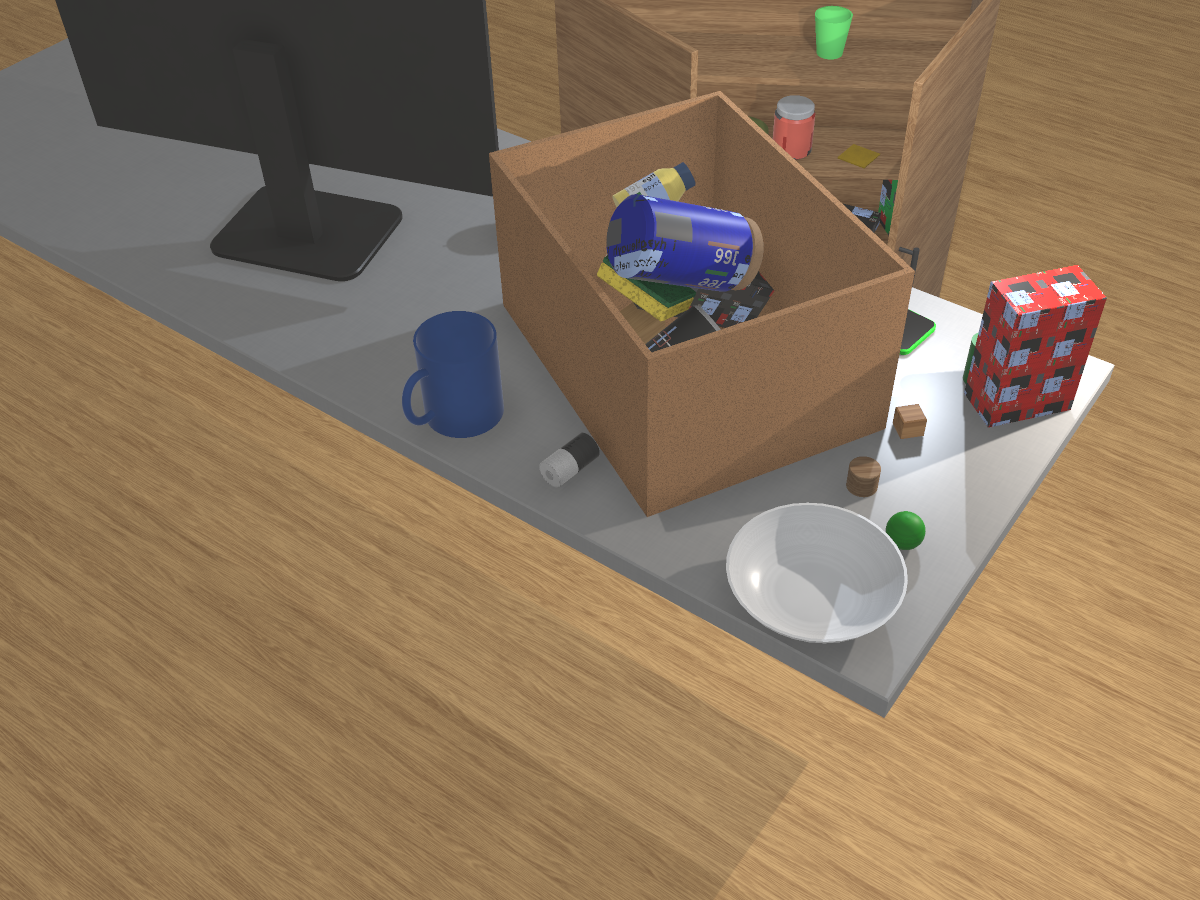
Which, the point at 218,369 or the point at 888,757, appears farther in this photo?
the point at 218,369

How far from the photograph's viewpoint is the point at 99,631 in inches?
90.64

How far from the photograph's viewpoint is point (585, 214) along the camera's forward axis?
5.174ft

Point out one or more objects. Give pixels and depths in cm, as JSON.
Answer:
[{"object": "jar", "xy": [683, 244], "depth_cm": 132.5}, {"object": "box", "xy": [1033, 345], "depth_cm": 137.3}]

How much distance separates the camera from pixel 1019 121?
343.9cm

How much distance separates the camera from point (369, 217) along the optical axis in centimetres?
174.9

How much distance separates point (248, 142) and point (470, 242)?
0.31 meters

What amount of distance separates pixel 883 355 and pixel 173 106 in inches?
37.81

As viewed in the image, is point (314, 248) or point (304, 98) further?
point (314, 248)

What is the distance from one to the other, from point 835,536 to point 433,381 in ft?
1.51

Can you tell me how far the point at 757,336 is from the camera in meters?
1.26

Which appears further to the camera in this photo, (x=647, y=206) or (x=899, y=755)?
(x=899, y=755)

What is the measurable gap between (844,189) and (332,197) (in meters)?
1.36

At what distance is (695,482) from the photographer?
136.3 centimetres

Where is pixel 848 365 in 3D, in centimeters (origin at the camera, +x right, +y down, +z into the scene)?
(25.9, -8.8, 134.8)

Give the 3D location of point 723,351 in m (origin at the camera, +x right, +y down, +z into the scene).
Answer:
(0.119, -0.095, 1.249)

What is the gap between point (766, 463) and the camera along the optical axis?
139.6 centimetres

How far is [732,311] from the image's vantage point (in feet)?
5.02
